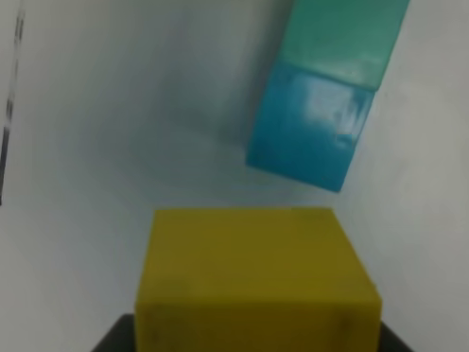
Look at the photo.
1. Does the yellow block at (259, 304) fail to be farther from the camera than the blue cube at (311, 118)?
Yes.
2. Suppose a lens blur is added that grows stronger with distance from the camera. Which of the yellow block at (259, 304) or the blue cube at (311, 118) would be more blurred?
The blue cube.
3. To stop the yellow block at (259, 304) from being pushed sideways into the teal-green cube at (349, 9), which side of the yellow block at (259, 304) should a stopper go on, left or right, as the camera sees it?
Right.
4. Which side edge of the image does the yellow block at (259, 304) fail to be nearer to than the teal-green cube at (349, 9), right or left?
Right.
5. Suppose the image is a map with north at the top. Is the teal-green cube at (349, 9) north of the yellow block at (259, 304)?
Yes.
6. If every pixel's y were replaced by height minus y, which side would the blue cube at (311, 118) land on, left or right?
Right.
